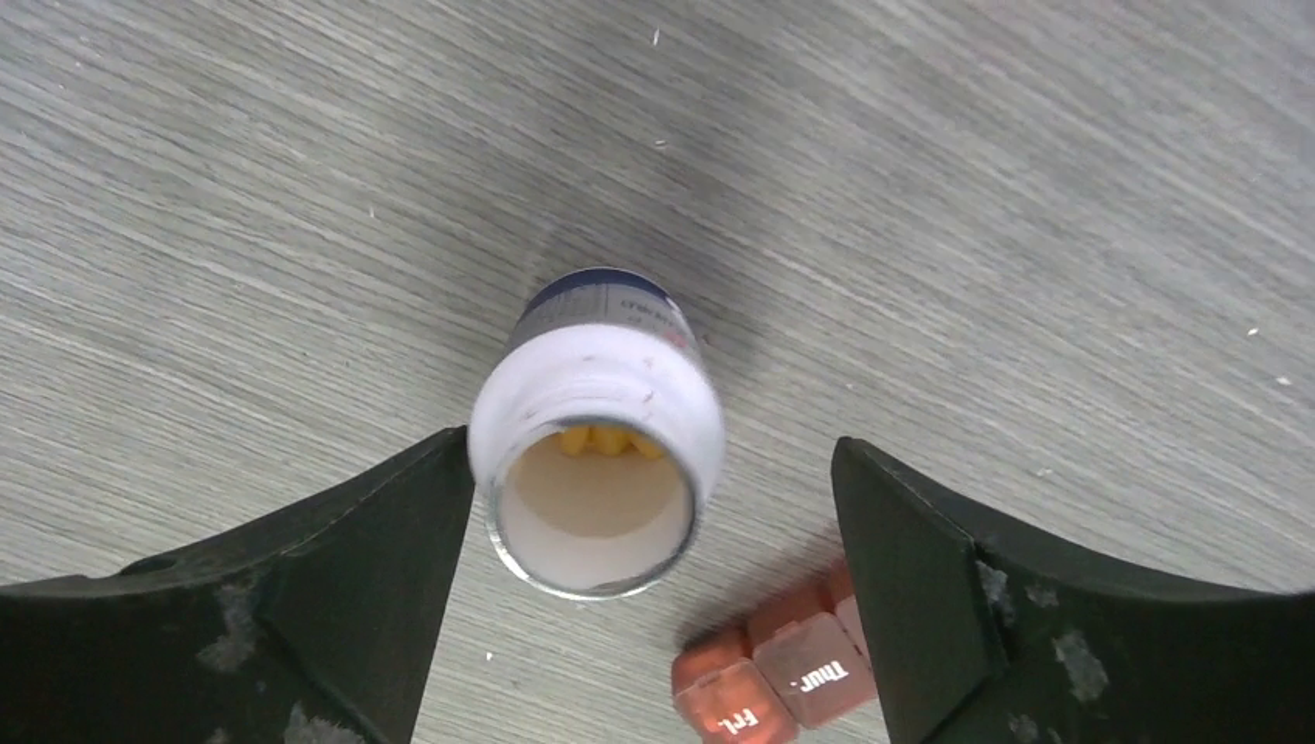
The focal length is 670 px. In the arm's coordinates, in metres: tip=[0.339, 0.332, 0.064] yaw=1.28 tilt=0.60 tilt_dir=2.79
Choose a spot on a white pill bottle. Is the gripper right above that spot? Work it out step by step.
White pill bottle: at (591, 512)
Where the gripper would land: (647, 449)
Offset right in the picture ≈ -0.010 m
Offset up in the picture ≈ 0.001 m
Picture right, in the arm's axes = (cos(yaw), sin(yaw)) = (cos(1.28), sin(1.28)) = (0.287, 0.958)
Picture up, in the arm's axes = (-sin(yaw), cos(yaw)) = (-0.958, 0.287)
Move = offset right × picture right + offset up × picture up = -0.010 × (0.287, 0.958) + 0.001 × (-0.958, 0.287) = (-0.004, -0.009) m
Target = tip + move = (0.339, 0.332) + (-0.004, -0.009) = (0.335, 0.323) m
Length of the move = √((-0.004)² + (-0.009)²) = 0.010 m
Lined up (within 0.02 m)? 0.010 < 0.02, so yes
